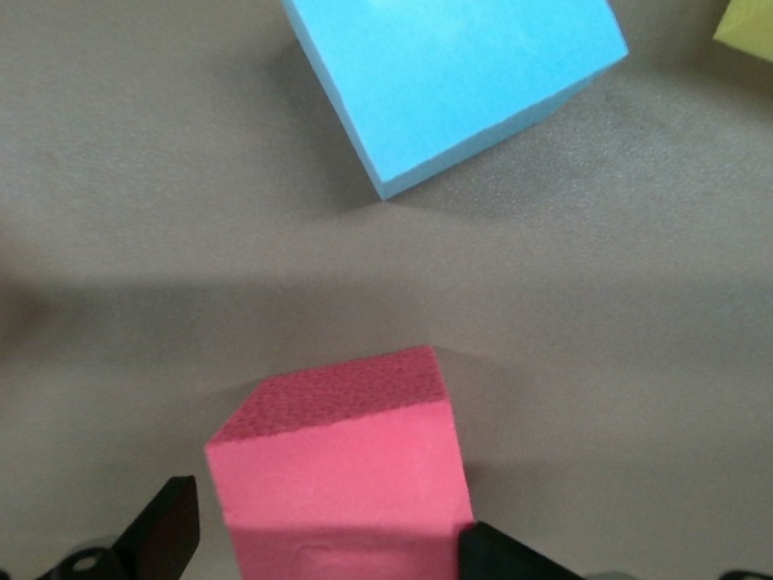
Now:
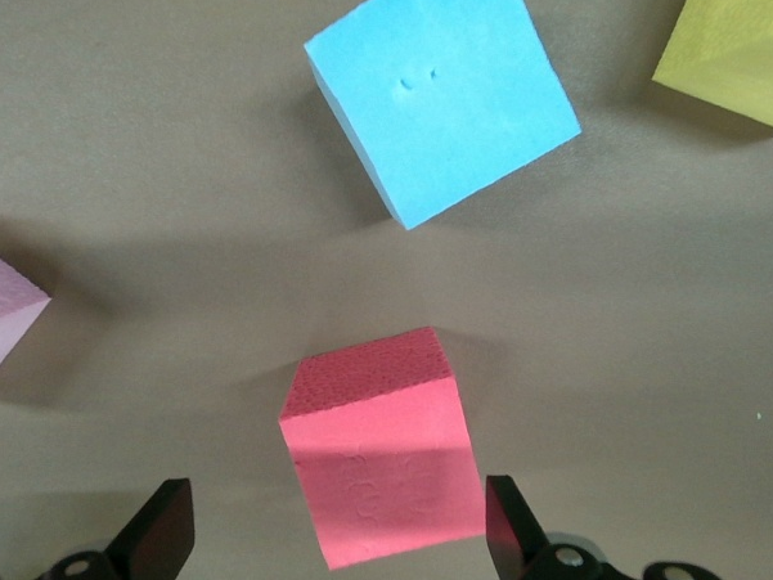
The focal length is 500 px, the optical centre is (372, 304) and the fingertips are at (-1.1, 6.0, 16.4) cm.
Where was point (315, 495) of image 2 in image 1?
[251, 558]
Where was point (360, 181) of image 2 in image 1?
[342, 153]
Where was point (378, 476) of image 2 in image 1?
[339, 535]
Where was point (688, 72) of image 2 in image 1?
[762, 19]
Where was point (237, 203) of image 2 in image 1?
[194, 177]
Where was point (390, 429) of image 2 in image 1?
[358, 470]
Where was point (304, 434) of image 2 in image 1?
[238, 470]
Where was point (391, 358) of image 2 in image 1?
[372, 377]
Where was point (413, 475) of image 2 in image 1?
[387, 537]
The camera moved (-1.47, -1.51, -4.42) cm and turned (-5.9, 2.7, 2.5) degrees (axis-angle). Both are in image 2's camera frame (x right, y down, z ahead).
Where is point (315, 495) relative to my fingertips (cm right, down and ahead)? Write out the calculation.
Same point in image 1: (251, 558)
Lens distortion: small
With the camera's turn undone = (251, 558) rotated by (5.9, -2.7, -2.5) degrees = (242, 504)
Shift in x = 242 - 315 = -73 px
Pixels from centre = 242 - 372 = -130 px
Depth = (focal length · move right - pixels from centre · move ahead) / shift = (500 · (-1.47) - (-130) · (-4.42)) / (-73) = (-735 - 574.6) / (-73) = -1309.6 / (-73) = 17.9 cm
Right of the camera = (x - centre x) · depth / focal length = (315 - 372) · 17.9 / 500 = -2.0 cm
Down from the camera = (y - centre y) · depth / focal length = (495 - 304) · 17.9 / 500 = 6.8 cm
Offset = (right, down, depth) - fingertips = (-2.0, 6.8, 17.9) - (-1.1, 6.0, 16.4) = (-0.9, 0.8, 1.5) cm
Between the fingers? maybe
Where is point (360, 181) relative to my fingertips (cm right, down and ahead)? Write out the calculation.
Same point in image 1: (342, 153)
Lens distortion: small
With the camera's turn undone = (342, 153) rotated by (5.9, -2.7, -2.5) degrees = (309, 96)
Shift in y = 96 - 181 = -85 px
Pixels from centre = 96 - 304 = -208 px
Depth = (focal length · move down - pixels from centre · move ahead) / shift = (500 · (-1.51) - (-208) · (-4.42)) / (-85) = (-755 - 919.36) / (-85) = -1674.36 / (-85) = 19.7 cm
Right of the camera = (x - centre x) · depth / focal length = (360 - 372) · 19.7 / 500 = -0.5 cm
Down from the camera = (y - centre y) · depth / focal length = (181 - 304) · 19.7 / 500 = -4.8 cm
Offset = (right, down, depth) - fingertips = (-0.5, -4.8, 19.7) - (-1.1, 6.0, 16.4) = (0.6, -10.8, 3.3) cm
Between the fingers? no
